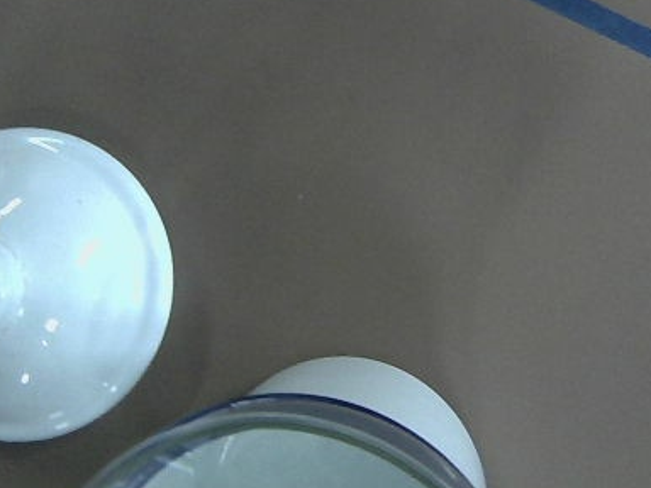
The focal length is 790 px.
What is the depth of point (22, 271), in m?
0.26
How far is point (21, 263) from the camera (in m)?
0.26
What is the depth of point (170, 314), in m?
0.29
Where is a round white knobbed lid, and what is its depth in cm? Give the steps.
Position in the image: (24, 270)
Edge pixels: (24, 129), (24, 439)
Apparent size = 439 − 129 = 310 px
Physical size ≈ 10.9 cm
Distance from the camera = focal length × physical size ÷ apparent size = 790 × 10.9 ÷ 310 = 27.8 cm
